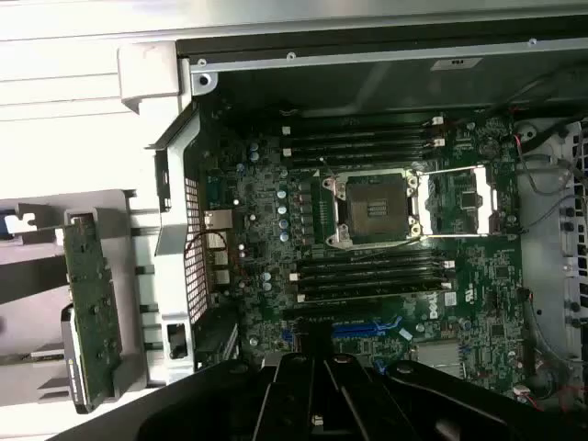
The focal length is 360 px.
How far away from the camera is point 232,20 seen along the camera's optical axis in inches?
14.22

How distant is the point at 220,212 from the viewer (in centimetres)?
32.1

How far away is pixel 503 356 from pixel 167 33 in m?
0.470

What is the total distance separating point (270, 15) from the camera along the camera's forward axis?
1.184 ft

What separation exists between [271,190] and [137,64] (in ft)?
0.570

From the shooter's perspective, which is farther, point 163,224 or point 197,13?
point 197,13

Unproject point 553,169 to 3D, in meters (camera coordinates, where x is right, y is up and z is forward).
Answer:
(0.267, 0.057, 0.367)

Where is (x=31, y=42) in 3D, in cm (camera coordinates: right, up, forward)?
(-26.5, 18.5, 36.3)

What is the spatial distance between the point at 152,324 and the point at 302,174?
0.716 ft

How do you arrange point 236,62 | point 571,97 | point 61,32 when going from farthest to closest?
point 61,32, point 571,97, point 236,62

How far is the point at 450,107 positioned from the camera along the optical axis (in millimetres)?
346

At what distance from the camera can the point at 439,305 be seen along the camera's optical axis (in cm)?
35.7

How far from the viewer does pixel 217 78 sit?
0.664ft

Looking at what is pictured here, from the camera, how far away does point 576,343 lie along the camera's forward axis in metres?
0.363

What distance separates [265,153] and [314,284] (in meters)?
0.134

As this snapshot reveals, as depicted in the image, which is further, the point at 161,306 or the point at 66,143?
the point at 66,143

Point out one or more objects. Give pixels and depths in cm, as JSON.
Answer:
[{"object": "motherboard", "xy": [276, 212], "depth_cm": 35.1}]

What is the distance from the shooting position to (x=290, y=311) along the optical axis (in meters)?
0.353
